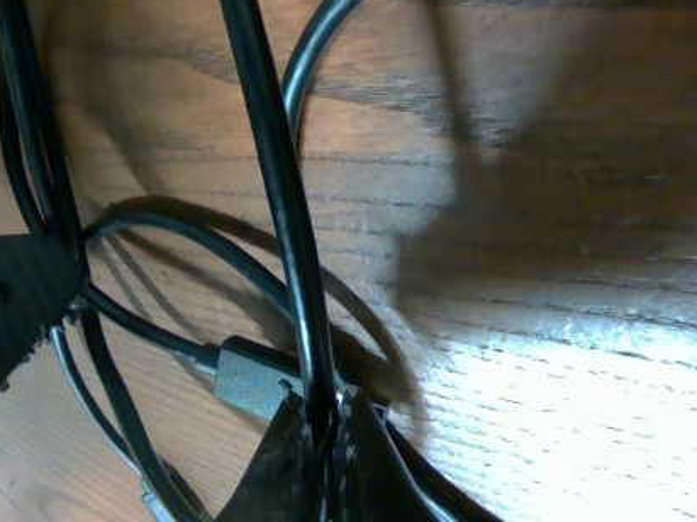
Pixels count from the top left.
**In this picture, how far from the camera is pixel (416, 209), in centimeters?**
9.9 centimeters from the camera.

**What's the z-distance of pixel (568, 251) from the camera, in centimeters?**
The depth is 8.9 centimeters.

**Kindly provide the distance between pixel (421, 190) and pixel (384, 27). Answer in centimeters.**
Around 2.8 centimeters, point to point.

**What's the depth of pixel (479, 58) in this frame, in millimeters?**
The depth is 82 millimeters.

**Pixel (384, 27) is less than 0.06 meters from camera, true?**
No.

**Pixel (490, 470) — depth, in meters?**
Its depth is about 0.118 meters.

